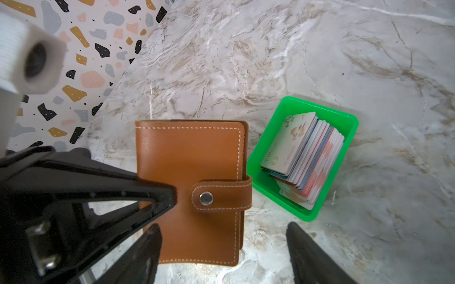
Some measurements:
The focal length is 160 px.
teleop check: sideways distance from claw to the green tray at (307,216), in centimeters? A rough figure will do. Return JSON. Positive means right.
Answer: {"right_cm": 9}
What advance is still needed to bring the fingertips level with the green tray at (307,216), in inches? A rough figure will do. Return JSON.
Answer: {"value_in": 2}
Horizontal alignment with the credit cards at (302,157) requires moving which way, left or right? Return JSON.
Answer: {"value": "right"}
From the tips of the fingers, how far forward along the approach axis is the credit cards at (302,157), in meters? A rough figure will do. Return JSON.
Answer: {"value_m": 0.10}
